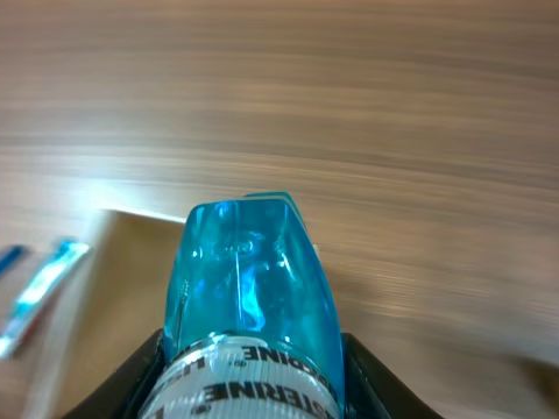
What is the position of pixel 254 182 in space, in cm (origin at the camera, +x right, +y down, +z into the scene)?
(-2.8, -3.1, 42.2)

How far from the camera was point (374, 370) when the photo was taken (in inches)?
2.81

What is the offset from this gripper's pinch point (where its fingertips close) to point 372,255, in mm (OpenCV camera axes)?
(98, 12, 292)

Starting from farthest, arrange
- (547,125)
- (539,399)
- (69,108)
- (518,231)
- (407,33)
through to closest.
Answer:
(69,108) → (407,33) → (547,125) → (518,231) → (539,399)

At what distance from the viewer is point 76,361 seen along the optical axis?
39.0cm

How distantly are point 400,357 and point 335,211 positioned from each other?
154mm

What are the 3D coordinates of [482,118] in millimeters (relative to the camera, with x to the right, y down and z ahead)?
(217, -98, 412)

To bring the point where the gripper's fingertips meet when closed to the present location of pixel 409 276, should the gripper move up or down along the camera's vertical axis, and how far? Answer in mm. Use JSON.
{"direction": "down", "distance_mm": 31}

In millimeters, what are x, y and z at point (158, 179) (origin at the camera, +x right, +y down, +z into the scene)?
(-141, -35, 436)

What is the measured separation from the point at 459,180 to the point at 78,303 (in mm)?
429

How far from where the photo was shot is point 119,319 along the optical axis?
39.7 cm

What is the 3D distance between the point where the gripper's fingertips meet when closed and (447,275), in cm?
32.7

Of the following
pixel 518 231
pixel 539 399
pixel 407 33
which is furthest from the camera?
pixel 407 33

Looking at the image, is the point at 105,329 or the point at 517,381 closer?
the point at 517,381

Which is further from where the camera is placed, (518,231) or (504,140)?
(504,140)

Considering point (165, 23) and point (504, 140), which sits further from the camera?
point (165, 23)

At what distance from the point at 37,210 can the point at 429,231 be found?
0.448 meters

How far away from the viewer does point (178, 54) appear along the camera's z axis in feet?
1.574

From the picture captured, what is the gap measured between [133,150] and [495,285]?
0.417 metres

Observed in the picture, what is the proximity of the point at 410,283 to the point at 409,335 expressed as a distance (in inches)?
1.94

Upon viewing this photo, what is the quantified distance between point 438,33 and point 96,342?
518mm

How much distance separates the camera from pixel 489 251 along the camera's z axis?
0.375 metres

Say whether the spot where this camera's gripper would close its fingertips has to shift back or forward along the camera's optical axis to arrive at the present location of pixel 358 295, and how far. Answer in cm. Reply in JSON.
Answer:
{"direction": "forward", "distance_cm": 28.3}

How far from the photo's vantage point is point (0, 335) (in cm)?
40.6

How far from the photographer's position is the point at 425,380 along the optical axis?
0.352 m

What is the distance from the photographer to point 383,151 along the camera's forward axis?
414 mm

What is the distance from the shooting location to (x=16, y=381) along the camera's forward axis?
15.39 inches
